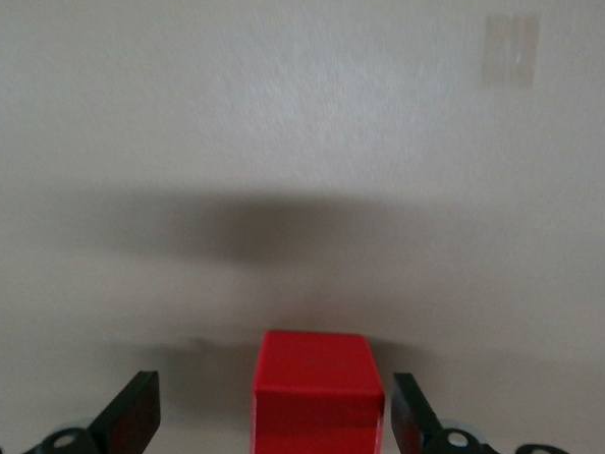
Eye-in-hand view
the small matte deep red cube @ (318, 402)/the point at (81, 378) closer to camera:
small matte deep red cube @ (318, 402)
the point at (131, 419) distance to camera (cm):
12
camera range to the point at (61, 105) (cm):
17
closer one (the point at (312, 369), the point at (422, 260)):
point at (312, 369)
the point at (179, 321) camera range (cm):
19
